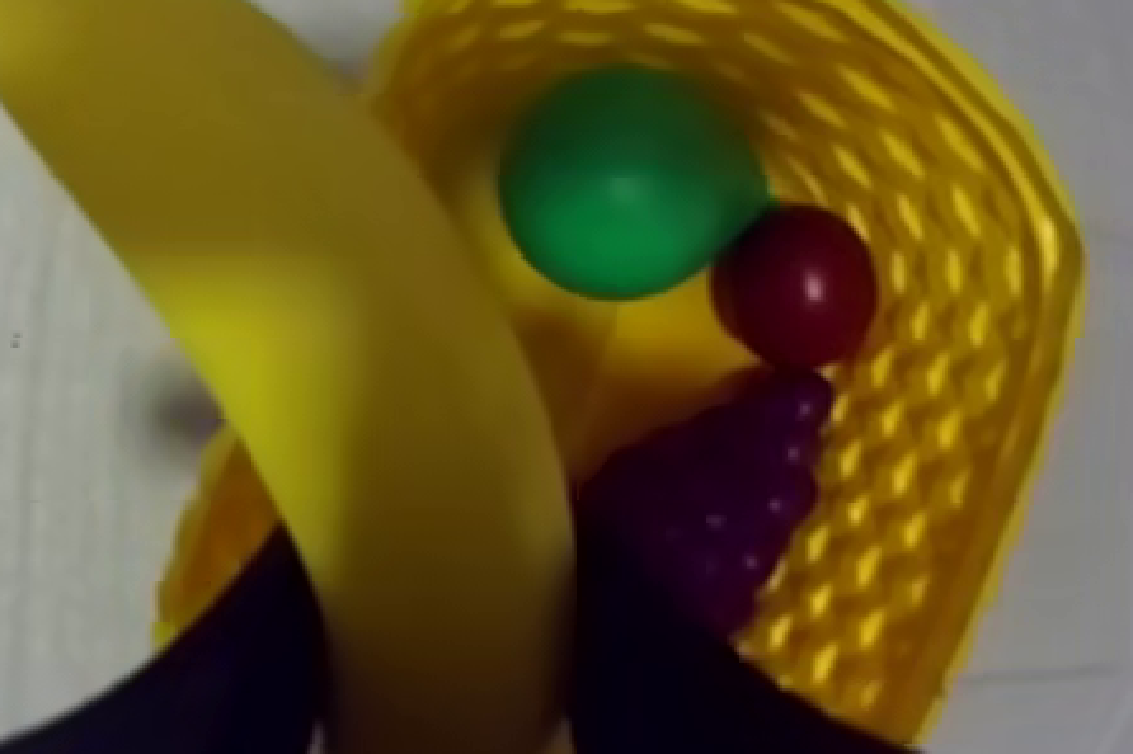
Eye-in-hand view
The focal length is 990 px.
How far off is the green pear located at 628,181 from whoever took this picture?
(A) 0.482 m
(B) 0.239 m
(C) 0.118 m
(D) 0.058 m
(B)
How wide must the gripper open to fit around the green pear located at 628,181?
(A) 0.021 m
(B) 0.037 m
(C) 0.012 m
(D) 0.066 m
(D)
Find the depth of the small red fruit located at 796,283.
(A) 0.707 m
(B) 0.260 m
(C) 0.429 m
(B)
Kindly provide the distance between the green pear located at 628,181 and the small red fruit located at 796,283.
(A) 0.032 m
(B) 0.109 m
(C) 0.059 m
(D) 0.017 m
(C)
